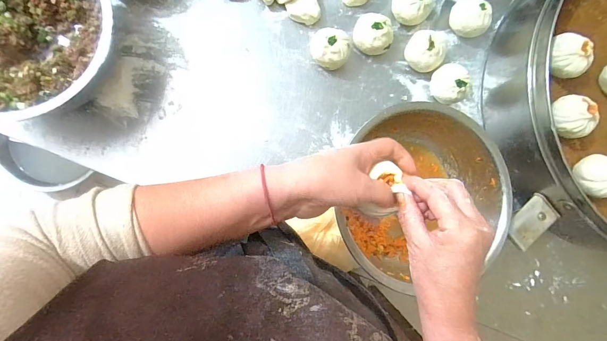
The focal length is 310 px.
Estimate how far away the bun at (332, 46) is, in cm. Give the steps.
Edge pixels: (329, 27), (329, 70)
True size ≈ 6.4 cm
Size in the image = 70 − 27 = 43 px
Depth = focal length × true size / size in the image = 310 × 6.4 / 43 = 46.1 cm
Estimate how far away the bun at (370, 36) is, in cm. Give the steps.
Edge pixels: (372, 12), (372, 55)
True size ≈ 6.6 cm
Size in the image = 55 − 12 = 43 px
Depth = focal length × true size / size in the image = 310 × 6.6 / 43 = 47.6 cm
